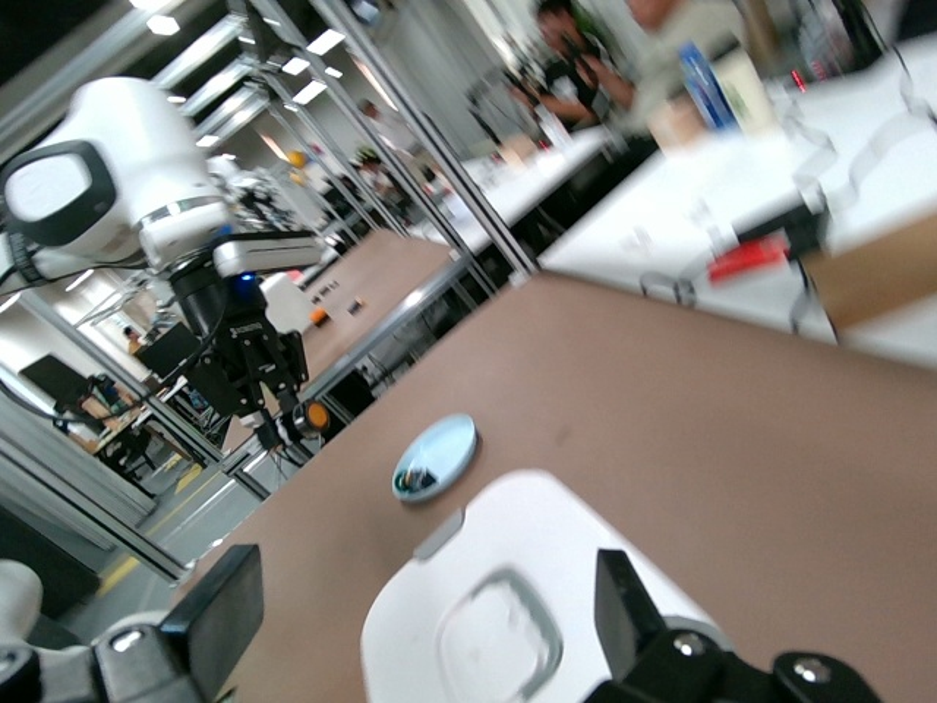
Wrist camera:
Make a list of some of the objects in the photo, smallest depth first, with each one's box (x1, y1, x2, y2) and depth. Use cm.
1. cardboard box: [802, 212, 937, 331]; 60.7 cm
2. light blue plate: [391, 414, 477, 502]; 98.6 cm
3. cardboard box: [647, 95, 707, 154]; 138.7 cm

